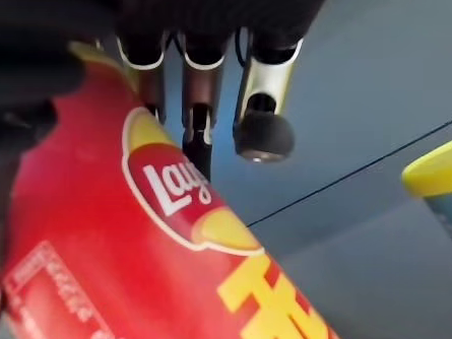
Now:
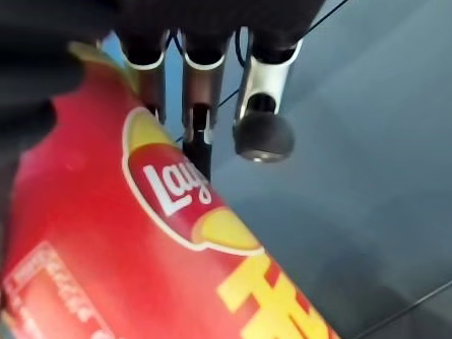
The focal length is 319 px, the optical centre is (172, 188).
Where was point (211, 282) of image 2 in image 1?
moved
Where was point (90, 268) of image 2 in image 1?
moved
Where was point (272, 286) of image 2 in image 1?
on the gripper
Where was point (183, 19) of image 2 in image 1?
on the gripper
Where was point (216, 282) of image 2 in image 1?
moved
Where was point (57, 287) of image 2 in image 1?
moved
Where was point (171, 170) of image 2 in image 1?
on the gripper
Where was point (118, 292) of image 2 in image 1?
moved
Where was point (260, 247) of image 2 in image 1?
on the gripper
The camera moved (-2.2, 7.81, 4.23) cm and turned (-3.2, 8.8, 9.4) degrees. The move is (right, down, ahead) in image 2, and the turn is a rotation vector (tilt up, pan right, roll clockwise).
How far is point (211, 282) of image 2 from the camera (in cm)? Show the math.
In image 1: it moved, so can't triangulate
Estimated depth ≈ 7.2 cm
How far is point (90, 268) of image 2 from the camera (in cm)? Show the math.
In image 1: it moved, so can't triangulate
Estimated depth ≈ 7.0 cm
